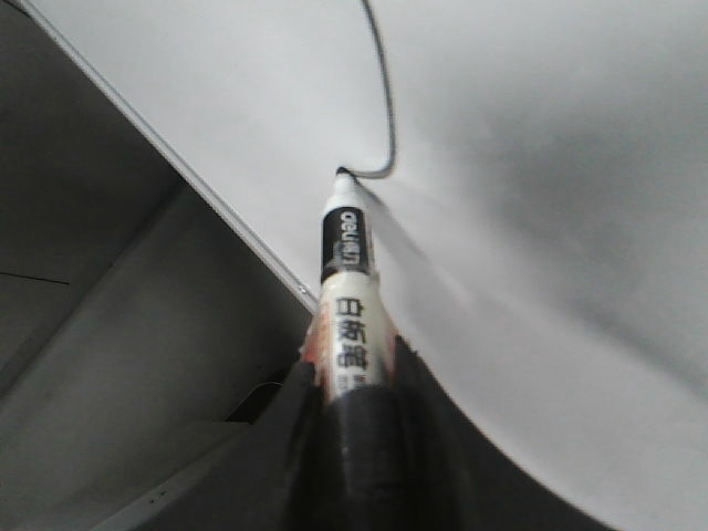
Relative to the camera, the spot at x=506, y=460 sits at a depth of 0.073 m.
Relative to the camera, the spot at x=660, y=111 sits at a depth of 0.100 m.
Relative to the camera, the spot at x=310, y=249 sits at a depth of 0.271 m.
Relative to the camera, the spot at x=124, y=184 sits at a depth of 1.060 m.
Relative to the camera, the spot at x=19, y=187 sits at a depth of 0.876 m.
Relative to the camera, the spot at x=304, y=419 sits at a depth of 0.086 m.
